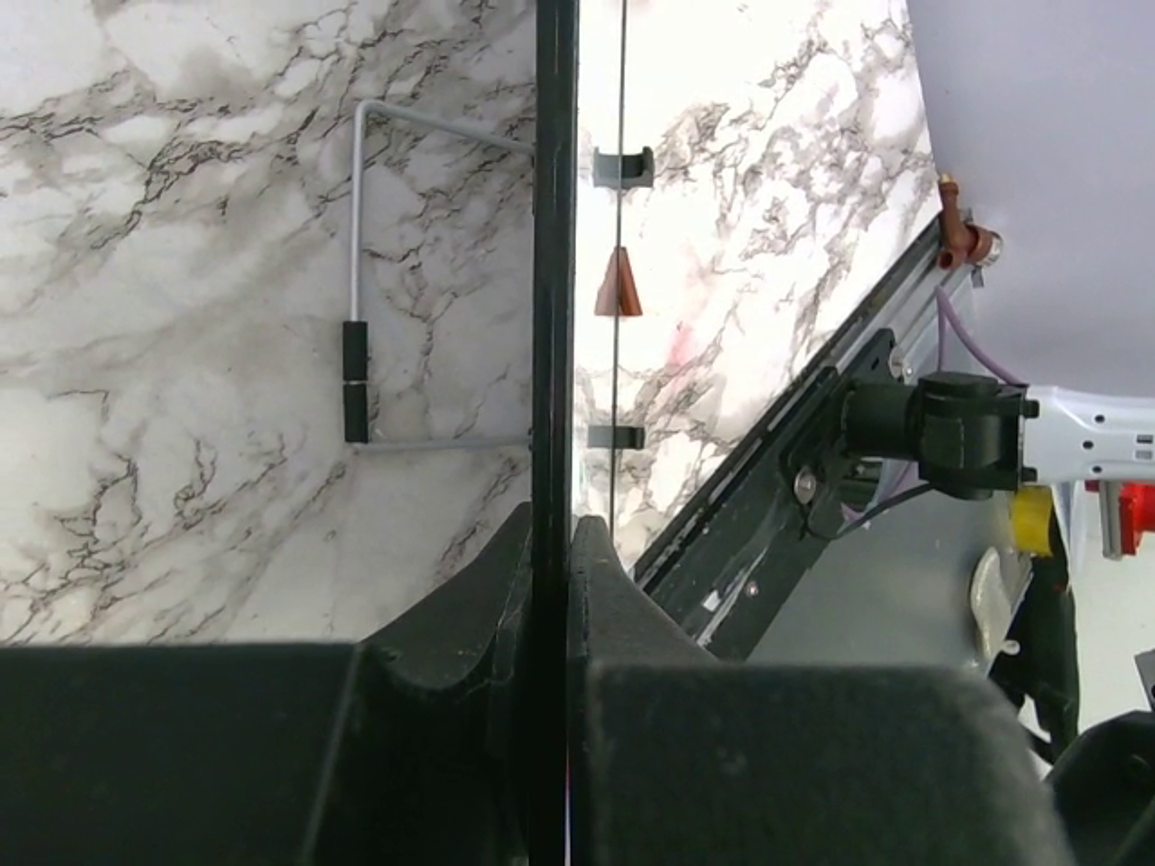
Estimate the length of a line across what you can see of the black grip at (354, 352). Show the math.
True span ~ 2.6 cm
Edge pixels: (354, 322), (354, 381)
Span in pixels = 381 - 322 = 59 px
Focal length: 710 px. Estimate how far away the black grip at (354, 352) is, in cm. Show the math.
Depth = focal length * true span / span in pixels = 710 * 2.6 / 59 = 31.3 cm
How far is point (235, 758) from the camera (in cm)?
3.1
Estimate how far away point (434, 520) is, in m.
0.351
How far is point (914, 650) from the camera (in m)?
0.769
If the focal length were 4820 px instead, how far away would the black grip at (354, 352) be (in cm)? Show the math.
Depth = focal length * true span / span in pixels = 4820 * 2.6 / 59 = 212.4 cm
